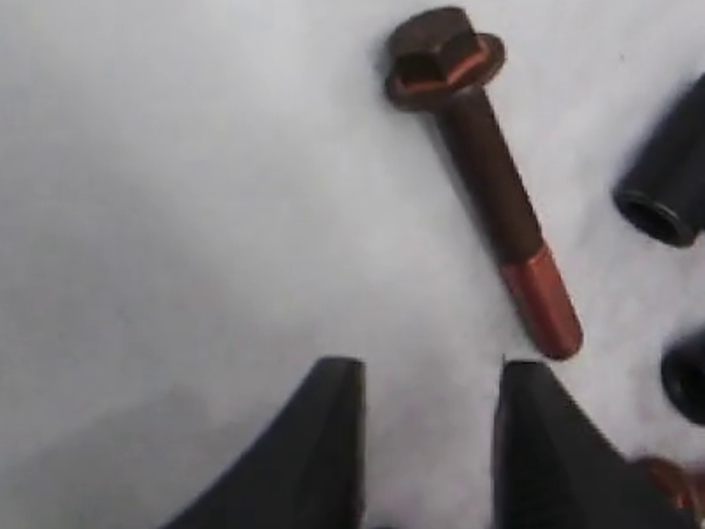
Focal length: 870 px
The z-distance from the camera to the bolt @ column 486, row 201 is 5.8 inches.
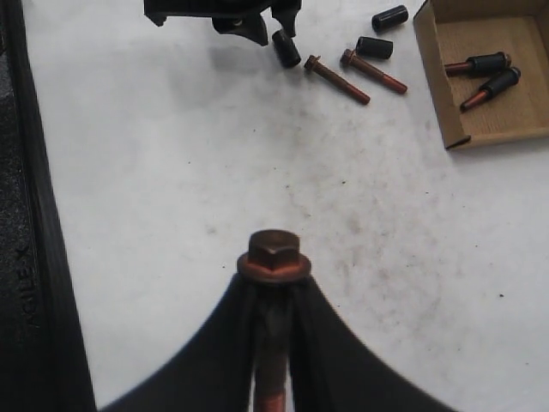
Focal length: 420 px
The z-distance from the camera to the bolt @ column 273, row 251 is 4.2 inches.
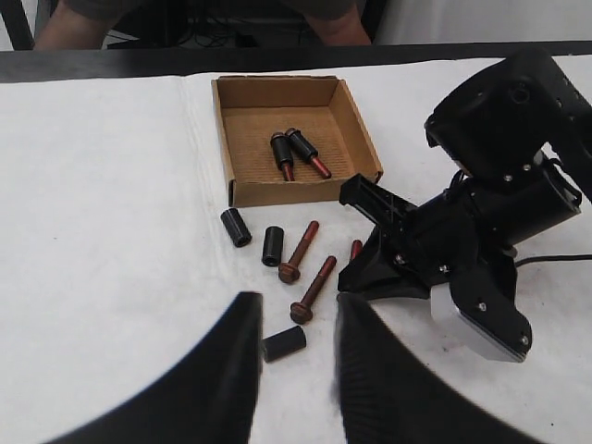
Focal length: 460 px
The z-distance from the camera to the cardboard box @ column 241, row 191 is 16.7 inches.
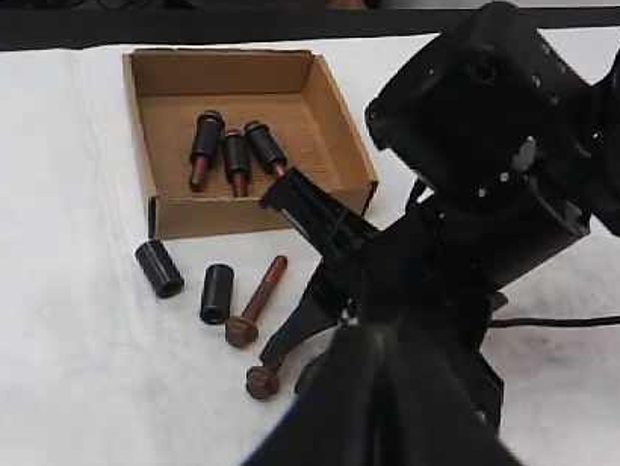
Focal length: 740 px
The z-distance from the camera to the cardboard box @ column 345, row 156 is 21.7 inches.
